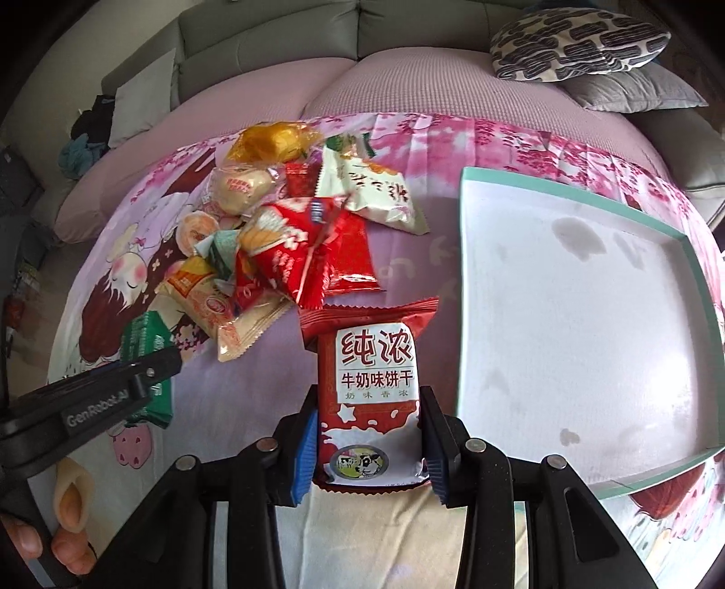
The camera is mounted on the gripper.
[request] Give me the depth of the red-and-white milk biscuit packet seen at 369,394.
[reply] I'd estimate 9.8 centimetres.
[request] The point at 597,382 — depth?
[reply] Its depth is about 13.7 centimetres.
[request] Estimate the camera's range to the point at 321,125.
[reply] The depth is 30.0 centimetres.
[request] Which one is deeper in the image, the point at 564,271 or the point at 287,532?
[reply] The point at 564,271 is deeper.
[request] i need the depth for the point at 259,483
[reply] Looks like 5.9 centimetres.
